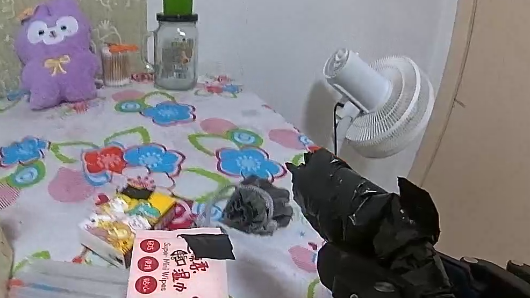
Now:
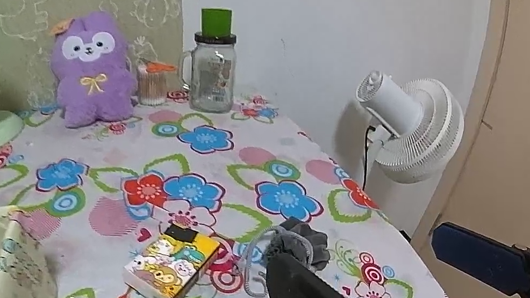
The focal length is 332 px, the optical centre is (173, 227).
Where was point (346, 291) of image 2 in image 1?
[313, 246]
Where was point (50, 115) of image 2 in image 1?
[17, 101]
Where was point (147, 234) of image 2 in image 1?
[104, 199]
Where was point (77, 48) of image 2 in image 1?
[41, 32]
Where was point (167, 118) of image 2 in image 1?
[131, 96]
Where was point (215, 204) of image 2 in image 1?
[174, 169]
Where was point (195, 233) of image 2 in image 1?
[151, 192]
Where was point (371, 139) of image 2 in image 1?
[340, 116]
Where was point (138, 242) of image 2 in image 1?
[95, 206]
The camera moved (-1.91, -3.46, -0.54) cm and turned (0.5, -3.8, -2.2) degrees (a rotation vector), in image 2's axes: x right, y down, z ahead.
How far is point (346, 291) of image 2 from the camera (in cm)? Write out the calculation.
Match in image 1: (313, 246)
Lens distortion: too large to triangulate
Depth by eye: about 27.4 cm
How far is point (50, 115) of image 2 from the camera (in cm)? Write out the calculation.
Match in image 1: (17, 101)
Lens distortion: too large to triangulate
Depth by eye: about 57.7 cm
